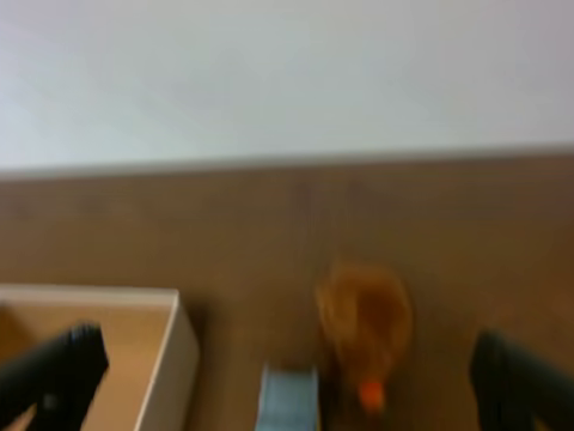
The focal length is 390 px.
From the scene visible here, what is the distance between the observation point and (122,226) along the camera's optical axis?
1.851 ft

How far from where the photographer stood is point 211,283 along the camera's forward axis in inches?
18.99

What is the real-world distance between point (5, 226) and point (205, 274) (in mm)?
339

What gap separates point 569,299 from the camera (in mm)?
438

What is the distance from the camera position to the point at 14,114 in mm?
595

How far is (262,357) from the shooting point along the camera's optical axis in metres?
0.406

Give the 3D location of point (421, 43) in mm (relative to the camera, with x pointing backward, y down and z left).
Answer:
(-544, -241, -189)

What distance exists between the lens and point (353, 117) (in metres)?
0.617

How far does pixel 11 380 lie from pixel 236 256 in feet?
1.460

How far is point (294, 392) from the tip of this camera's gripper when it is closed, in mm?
247

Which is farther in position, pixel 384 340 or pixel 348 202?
pixel 348 202

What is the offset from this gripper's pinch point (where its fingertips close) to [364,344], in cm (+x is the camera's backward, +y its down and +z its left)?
(-24.8, 7.9, -6.9)

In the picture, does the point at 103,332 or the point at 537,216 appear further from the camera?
the point at 537,216

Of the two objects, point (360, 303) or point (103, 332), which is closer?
point (360, 303)

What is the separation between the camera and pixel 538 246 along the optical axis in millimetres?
499

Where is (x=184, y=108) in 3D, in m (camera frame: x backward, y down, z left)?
(-0.592, -0.164, 0.157)

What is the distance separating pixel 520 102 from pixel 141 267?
0.616 m

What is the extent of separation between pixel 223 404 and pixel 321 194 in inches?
12.99

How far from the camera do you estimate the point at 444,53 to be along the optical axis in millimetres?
554

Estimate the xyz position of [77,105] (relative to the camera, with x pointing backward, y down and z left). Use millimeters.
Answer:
(-585, -167, 321)

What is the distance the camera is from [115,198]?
2.019 feet

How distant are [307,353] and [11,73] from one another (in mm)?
566

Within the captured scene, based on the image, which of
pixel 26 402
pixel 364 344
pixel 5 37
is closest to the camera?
pixel 26 402

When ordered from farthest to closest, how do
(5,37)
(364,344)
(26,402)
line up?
(5,37) > (364,344) > (26,402)

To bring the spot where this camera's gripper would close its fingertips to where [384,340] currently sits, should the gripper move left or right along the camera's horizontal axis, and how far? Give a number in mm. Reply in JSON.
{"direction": "right", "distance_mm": 88}

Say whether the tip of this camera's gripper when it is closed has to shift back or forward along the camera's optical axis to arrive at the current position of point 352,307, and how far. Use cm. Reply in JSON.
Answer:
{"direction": "forward", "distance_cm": 26.3}

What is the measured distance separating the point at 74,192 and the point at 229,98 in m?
0.299
